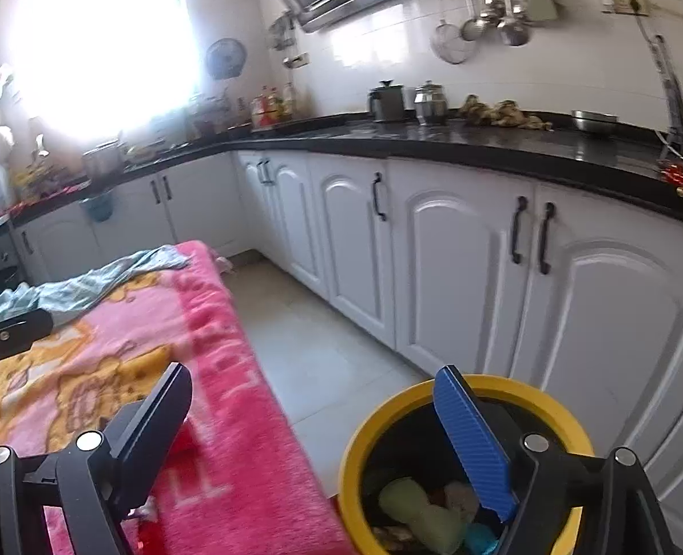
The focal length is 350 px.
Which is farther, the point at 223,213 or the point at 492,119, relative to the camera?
the point at 223,213

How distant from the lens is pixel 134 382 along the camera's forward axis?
0.384 meters

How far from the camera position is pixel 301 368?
1.229 meters

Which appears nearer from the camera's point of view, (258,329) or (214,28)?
(258,329)

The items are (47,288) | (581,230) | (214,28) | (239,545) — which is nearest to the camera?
(239,545)

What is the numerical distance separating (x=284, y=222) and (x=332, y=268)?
0.384 m

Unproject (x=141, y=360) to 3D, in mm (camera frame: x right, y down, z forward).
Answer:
(-269, 113, 412)

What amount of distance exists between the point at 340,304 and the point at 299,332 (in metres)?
0.231

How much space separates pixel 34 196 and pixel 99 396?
195.2cm

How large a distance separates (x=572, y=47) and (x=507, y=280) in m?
0.774

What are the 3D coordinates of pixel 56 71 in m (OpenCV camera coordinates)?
(-1.759, -1.318, 1.362)

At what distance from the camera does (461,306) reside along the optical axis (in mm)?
779

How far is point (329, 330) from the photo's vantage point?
1.398 meters

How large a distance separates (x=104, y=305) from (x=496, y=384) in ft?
2.262

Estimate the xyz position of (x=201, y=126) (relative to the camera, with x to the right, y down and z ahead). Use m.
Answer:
(-0.906, -0.996, 2.023)

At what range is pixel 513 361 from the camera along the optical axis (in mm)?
686

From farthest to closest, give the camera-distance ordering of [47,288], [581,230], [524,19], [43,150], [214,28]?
[214,28]
[43,150]
[524,19]
[47,288]
[581,230]

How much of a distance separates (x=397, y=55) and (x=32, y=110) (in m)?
2.155

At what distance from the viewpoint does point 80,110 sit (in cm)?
154.8

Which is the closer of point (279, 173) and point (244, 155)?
point (279, 173)

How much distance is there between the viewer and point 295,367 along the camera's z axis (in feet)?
4.060

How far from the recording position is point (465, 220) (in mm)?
680

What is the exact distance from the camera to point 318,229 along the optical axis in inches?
49.41
